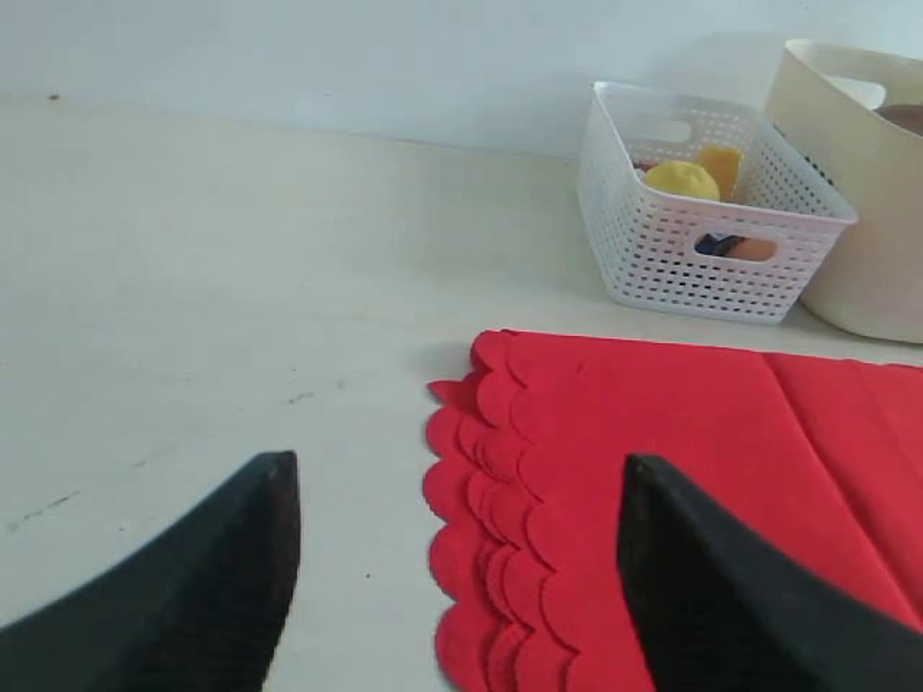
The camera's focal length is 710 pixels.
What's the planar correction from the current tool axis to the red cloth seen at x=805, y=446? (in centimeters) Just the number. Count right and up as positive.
(18.7, -13.3)
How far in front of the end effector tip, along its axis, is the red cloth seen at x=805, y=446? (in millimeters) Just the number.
240
